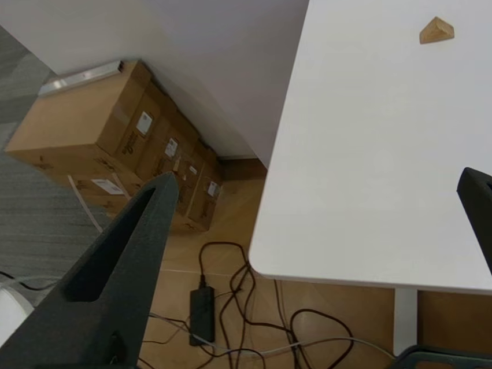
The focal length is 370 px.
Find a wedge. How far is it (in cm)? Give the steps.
Pixel: (435, 31)
Edge pixels: (420, 32), (452, 26)
Apparent size = √((452 - 420)² + (32 - 26)²) = 33 px
True size ≈ 4.6 cm
Distance from the camera = focal length × true size / apparent size = 370 × 4.6 / 33 = 51.6 cm
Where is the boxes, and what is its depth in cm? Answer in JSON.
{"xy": [110, 136], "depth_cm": 100.5}
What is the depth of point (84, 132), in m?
1.000
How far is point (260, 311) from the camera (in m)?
1.258
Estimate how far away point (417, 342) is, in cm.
106.3
